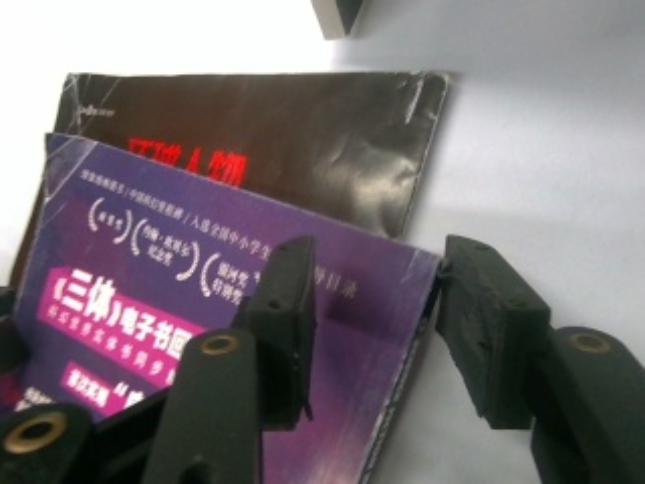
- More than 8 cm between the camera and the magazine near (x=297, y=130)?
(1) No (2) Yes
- (2)
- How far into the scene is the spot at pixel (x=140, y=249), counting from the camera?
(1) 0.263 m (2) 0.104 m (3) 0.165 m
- (3)
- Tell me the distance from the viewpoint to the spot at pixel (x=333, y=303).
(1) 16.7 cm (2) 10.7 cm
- (2)
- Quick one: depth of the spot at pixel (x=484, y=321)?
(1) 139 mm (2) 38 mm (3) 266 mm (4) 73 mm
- (4)
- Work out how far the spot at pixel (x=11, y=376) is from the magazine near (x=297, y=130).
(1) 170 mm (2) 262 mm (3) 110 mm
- (1)
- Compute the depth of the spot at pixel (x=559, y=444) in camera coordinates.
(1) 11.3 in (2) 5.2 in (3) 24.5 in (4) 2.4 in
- (4)
